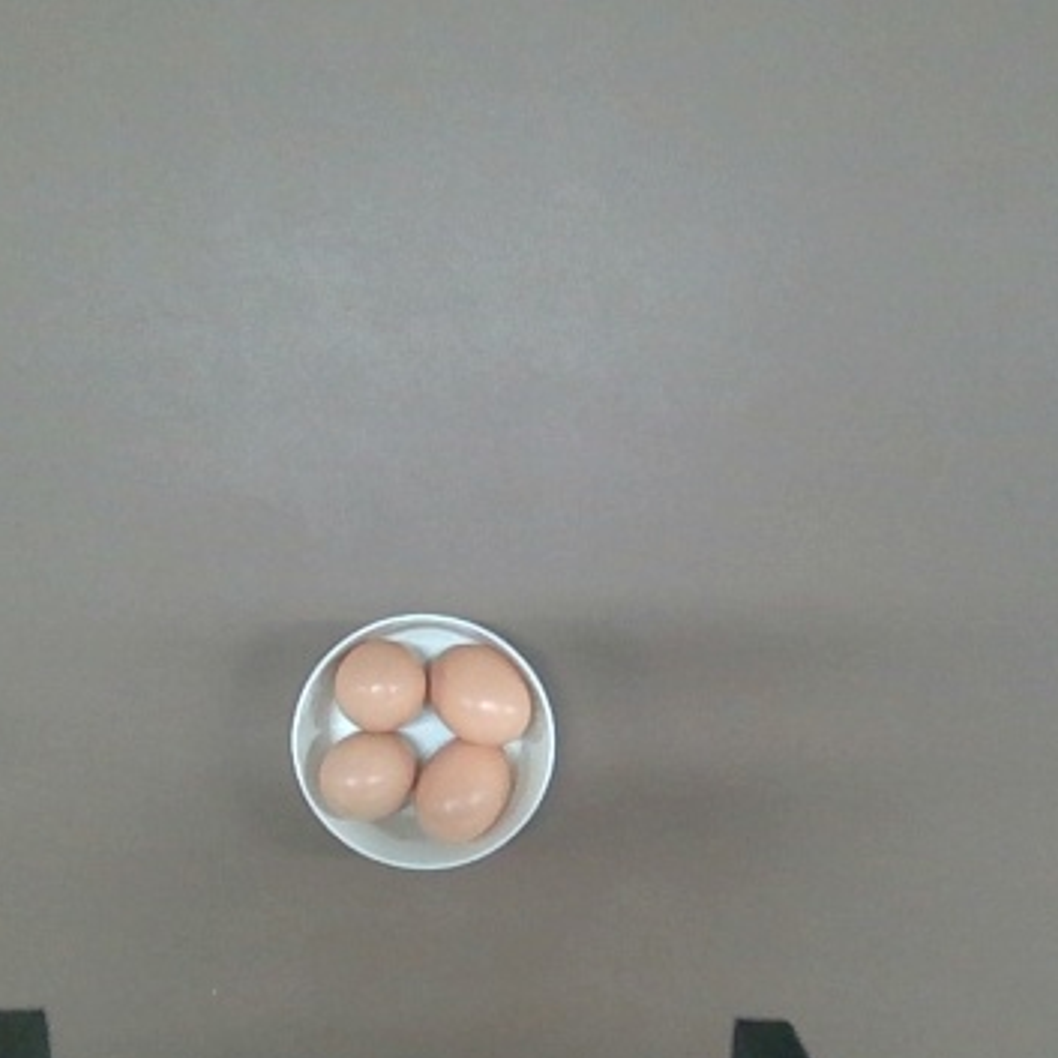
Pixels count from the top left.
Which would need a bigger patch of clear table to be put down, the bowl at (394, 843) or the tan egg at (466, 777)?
the bowl
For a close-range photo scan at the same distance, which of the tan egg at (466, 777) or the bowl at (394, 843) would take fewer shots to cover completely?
the tan egg
